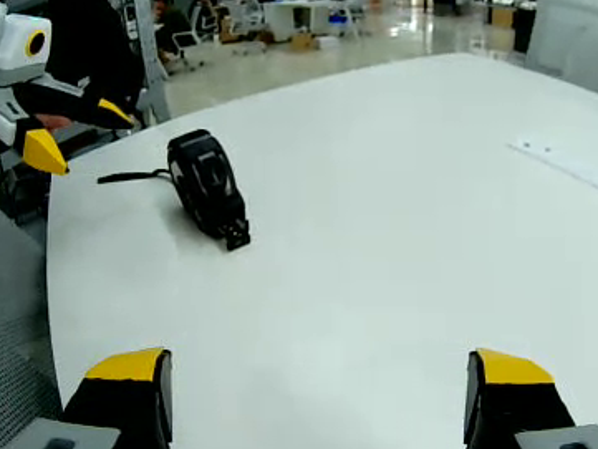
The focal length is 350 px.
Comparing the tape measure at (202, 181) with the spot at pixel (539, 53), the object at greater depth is the spot at pixel (539, 53).
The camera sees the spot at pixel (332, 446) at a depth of 7 inches.
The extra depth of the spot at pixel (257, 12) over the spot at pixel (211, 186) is 166 inches.
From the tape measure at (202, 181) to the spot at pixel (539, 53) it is 44 inches.
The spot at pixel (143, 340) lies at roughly 9 inches from the camera.
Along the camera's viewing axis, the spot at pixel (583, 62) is 27 inches out.
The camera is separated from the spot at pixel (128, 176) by 18 inches.
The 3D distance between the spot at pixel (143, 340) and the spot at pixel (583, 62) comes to 47 inches.
